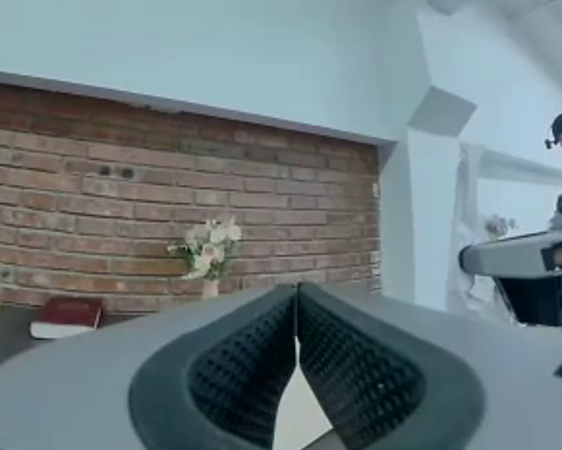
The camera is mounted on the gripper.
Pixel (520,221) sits 81.9 in from the camera.
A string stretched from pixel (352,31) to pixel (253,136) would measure 27.5 in.
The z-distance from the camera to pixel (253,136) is 42.6 in.
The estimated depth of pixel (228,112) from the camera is 36.3 in.
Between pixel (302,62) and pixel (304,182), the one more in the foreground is pixel (302,62).
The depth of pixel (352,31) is 43.9 in.
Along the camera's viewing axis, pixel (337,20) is 42.4 in out.
